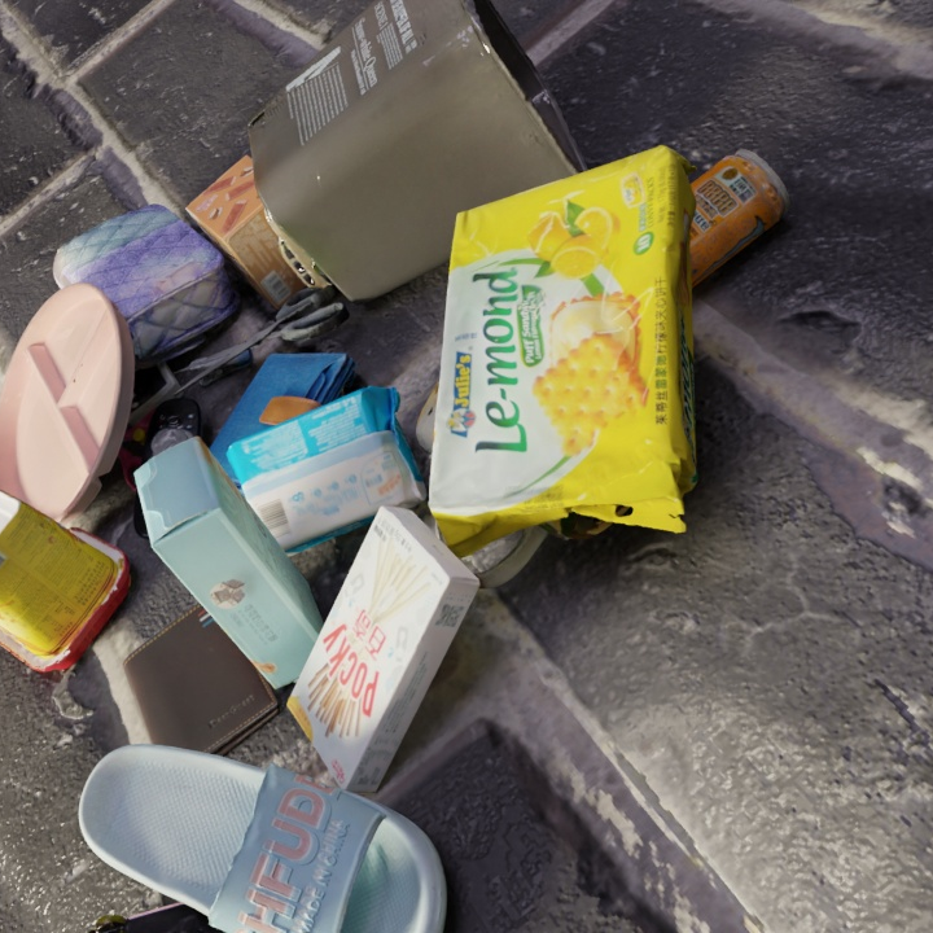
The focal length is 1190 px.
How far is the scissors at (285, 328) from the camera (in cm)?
102.9
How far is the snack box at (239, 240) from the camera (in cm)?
108.6
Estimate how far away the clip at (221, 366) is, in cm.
106.4
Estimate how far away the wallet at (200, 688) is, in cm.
84.4
